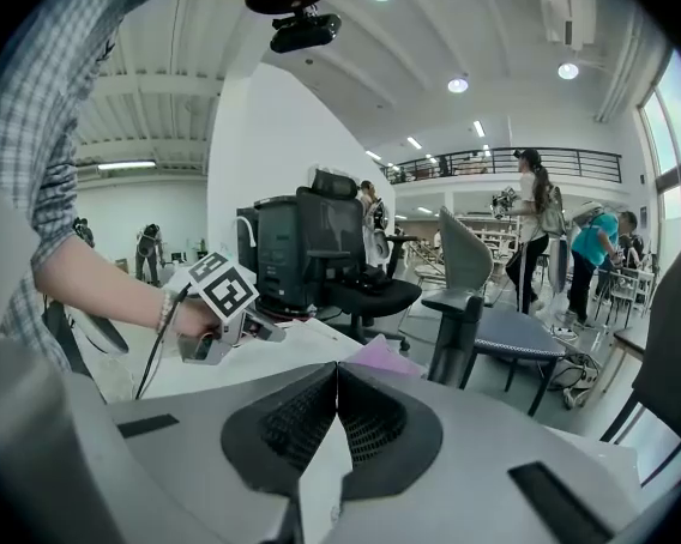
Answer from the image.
Is the separation between the surface at (495, 337) and the camera under 30 cm? (Y/N)
N.

What is the true 3D distance from the surface at (495, 337) to the surface at (368, 337)?
Approx. 69.6 cm.

From where this photo was taken, how far away is the surface at (456, 234)?
Approx. 46.5 cm.

Give an estimate of the distance between the surface at (276, 349) and the surface at (246, 249).
Approx. 154.2 cm.

distance from camera to the surface at (276, 349)?
Approx. 35.0 cm.

